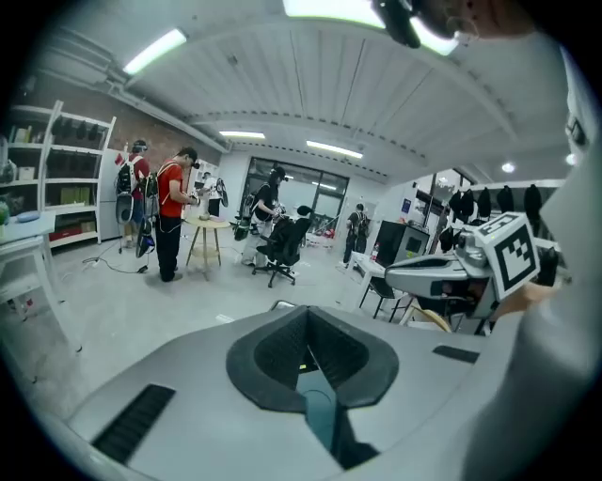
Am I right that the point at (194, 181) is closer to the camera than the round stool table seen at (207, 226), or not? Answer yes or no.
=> No
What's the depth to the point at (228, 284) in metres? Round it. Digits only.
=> 1.6
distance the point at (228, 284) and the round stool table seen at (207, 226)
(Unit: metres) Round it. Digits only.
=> 0.7
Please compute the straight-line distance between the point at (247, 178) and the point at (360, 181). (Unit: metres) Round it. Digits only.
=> 3.7
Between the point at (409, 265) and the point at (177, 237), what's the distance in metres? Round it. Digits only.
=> 1.8
